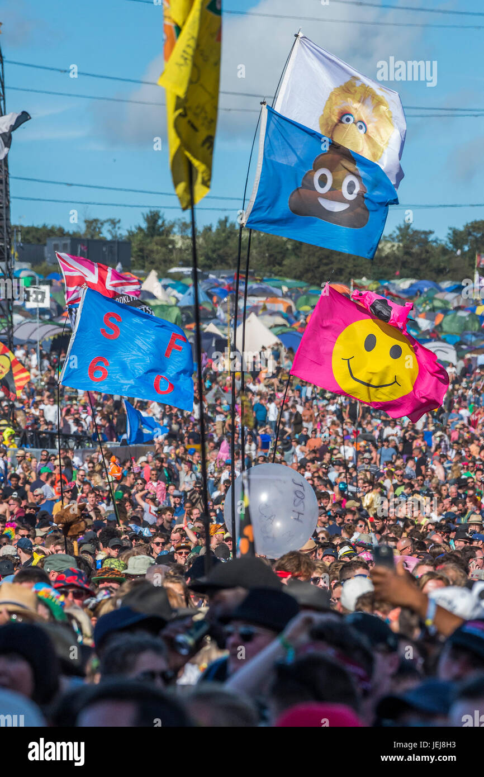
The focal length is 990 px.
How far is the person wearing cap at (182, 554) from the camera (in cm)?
931.2
